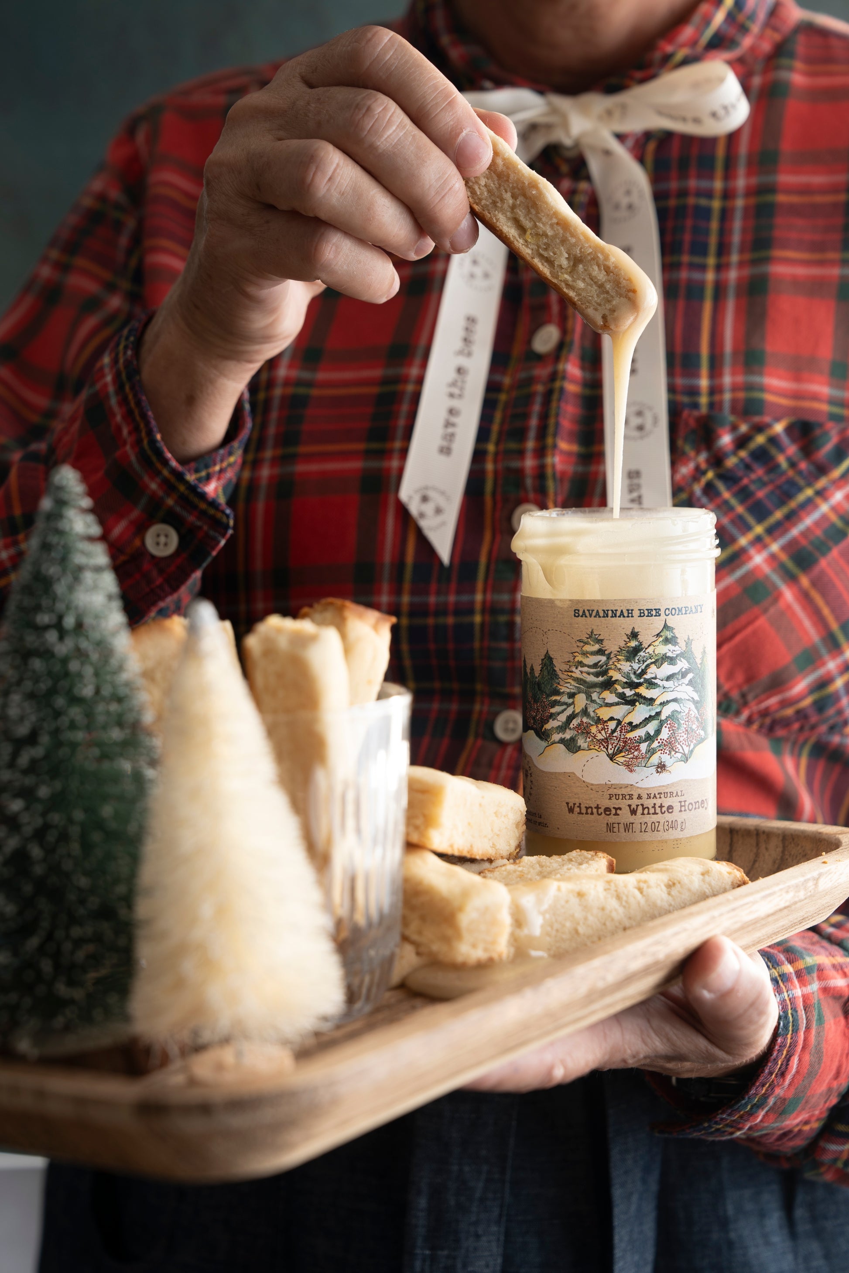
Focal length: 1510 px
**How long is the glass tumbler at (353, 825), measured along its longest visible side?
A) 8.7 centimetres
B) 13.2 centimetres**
A

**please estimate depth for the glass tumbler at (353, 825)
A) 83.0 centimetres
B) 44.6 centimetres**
B

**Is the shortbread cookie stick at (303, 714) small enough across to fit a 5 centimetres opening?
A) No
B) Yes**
B

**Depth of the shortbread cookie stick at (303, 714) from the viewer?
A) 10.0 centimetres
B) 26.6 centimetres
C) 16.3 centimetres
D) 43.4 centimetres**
D

